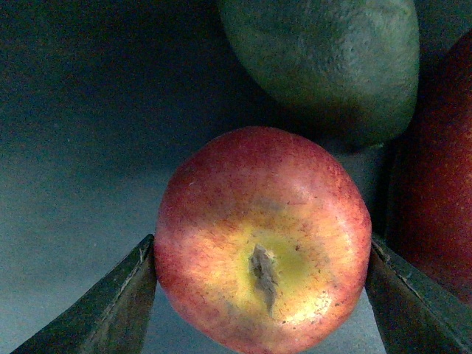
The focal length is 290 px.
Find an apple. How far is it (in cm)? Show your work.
Pixel: (258, 235)
Edges: (157, 226), (368, 256)
Size in pixels = √((368 - 157)² + (256 - 226)²) = 213 px
Actual size ≈ 5.9 cm
Distance = focal length · actual size / size in pixels = 290 · 5.9 / 213 = 8.0 cm
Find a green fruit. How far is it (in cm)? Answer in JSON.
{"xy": [325, 66], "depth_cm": 8.3}
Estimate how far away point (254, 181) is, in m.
0.074
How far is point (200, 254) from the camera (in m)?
0.077
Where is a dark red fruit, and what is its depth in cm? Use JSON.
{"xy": [442, 162], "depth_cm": 8.7}
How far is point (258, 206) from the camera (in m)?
0.073
